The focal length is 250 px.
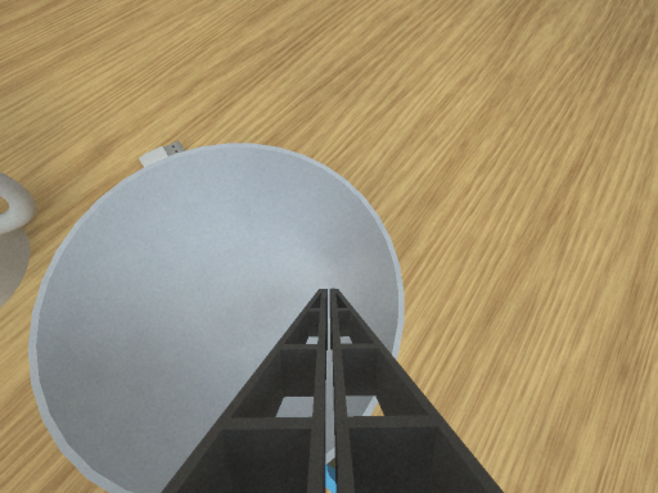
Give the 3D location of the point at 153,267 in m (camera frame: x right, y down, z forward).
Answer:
(-0.107, 0.013, 0.151)

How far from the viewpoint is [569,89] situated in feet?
0.845

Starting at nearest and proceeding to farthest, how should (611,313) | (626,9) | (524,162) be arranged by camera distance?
(611,313) → (524,162) → (626,9)

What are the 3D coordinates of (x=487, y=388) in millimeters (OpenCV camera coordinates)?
(102, 91, 159)

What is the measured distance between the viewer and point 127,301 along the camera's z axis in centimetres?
14.0

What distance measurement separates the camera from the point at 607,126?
24.5cm

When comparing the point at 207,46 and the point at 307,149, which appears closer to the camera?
the point at 307,149

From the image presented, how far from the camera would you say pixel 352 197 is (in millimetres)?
145

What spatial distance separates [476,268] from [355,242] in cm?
10.1

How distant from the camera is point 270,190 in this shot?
0.165 meters

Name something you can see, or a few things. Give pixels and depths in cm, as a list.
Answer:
- USB stick (161,153): 18.3 cm
- bowl (197,303): 15.6 cm

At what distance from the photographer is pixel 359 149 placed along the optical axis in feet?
0.689

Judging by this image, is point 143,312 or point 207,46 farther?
point 207,46

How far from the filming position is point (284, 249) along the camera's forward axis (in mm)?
172

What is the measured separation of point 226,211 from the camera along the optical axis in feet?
0.549

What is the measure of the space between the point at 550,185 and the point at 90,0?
46.3 centimetres

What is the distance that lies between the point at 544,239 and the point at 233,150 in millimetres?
241

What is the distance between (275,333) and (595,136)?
343mm
